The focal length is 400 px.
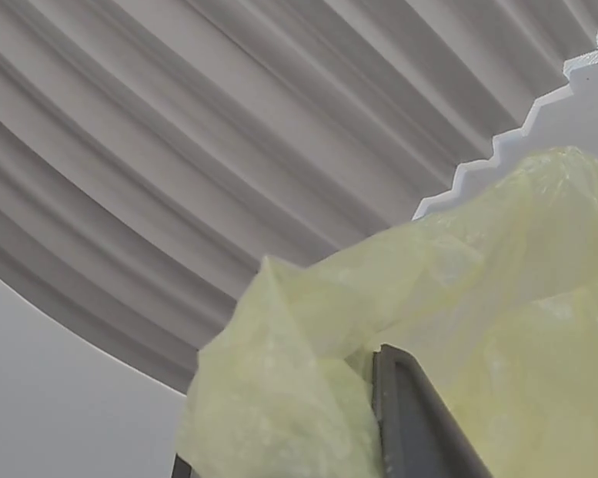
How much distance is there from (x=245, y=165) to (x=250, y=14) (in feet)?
1.681

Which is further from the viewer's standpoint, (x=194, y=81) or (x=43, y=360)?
(x=43, y=360)

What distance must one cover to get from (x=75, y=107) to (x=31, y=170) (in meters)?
0.358

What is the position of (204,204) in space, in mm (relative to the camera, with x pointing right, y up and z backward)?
(-353, 120, -1496)

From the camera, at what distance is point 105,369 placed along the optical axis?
193.5 centimetres

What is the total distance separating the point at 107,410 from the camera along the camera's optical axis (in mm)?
1800

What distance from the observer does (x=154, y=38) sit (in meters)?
1.121

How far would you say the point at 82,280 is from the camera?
1722 millimetres

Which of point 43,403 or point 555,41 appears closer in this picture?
point 555,41

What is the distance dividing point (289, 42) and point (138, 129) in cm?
63.9

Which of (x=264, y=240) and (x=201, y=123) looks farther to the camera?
(x=264, y=240)

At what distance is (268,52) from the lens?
3.839 ft

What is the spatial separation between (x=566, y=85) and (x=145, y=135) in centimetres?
153.9

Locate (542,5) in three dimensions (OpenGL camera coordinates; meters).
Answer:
(0.800, 0.746, -1.009)

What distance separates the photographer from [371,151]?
1.393m

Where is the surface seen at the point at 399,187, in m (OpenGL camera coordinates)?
(0.381, 0.188, -1.482)

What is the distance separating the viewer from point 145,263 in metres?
1.641

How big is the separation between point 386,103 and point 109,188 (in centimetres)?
107.4

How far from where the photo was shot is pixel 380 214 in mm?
1470

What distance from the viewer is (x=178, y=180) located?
4.762ft

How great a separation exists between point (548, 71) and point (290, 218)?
106.8 cm
